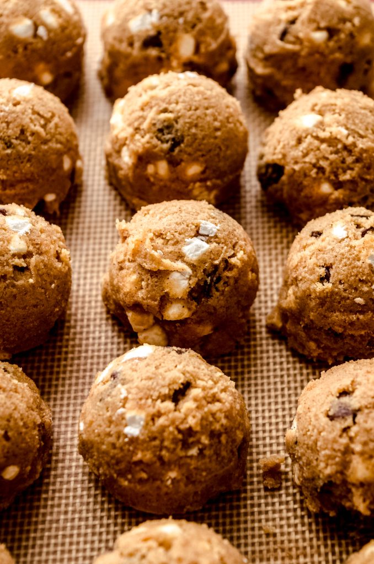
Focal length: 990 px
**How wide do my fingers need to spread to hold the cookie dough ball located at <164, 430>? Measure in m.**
I'd say 0.042 m.

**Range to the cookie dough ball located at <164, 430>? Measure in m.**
Around 0.230 m.

